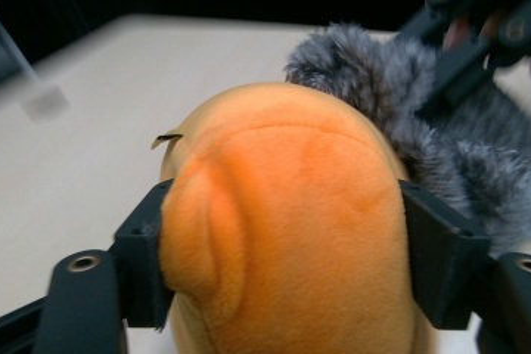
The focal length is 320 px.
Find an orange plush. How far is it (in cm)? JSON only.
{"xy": [291, 221], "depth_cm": 7.2}
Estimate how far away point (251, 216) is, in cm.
7.2
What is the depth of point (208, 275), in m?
0.07
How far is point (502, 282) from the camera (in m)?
0.06
